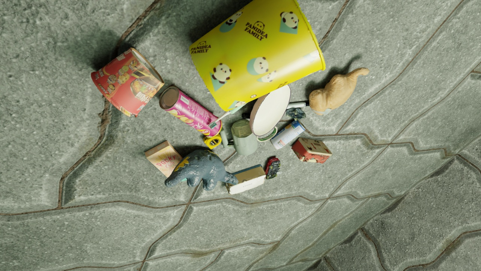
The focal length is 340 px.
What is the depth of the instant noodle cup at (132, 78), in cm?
79.1
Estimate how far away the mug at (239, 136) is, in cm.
118.3
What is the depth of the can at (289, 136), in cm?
130.5
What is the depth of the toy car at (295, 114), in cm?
123.3
